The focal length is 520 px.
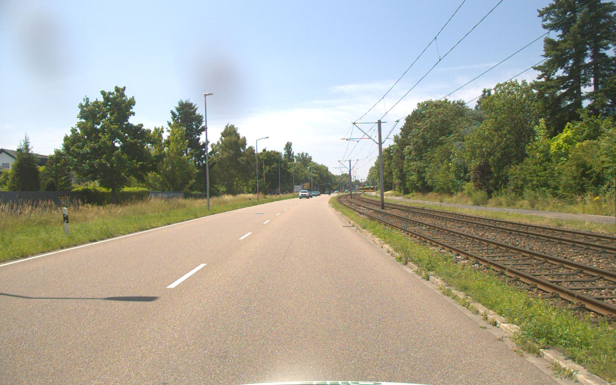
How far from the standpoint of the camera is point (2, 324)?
6118 millimetres

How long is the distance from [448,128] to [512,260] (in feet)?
227

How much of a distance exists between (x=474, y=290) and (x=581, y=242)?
26.0ft

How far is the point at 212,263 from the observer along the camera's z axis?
37.7 feet

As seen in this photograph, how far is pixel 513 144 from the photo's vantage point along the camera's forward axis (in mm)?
51771

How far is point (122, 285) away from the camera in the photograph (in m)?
8.74

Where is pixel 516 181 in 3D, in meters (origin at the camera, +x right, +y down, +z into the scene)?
(16.63, -0.60, 42.42)

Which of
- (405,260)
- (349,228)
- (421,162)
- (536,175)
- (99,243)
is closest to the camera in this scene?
(405,260)

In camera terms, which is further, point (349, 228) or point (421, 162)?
point (421, 162)

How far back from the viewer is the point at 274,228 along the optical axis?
2309 cm

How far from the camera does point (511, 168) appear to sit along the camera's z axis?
4354 centimetres

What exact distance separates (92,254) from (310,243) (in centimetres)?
649

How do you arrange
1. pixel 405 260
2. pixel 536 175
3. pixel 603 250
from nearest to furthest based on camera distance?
1. pixel 405 260
2. pixel 603 250
3. pixel 536 175

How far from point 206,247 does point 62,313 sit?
8139mm

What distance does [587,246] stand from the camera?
13.5 meters

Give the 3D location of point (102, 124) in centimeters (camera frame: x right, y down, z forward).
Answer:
(-1709, -506, 4204)

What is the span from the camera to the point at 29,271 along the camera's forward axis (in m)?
10.4

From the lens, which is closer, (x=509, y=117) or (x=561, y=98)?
(x=561, y=98)

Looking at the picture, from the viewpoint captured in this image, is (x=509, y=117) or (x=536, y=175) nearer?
(x=536, y=175)

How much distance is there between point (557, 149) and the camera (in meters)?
36.7

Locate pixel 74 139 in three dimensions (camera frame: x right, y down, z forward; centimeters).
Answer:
(-1847, -367, 4017)

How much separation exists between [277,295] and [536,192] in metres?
34.1

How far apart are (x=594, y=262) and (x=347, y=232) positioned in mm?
11560
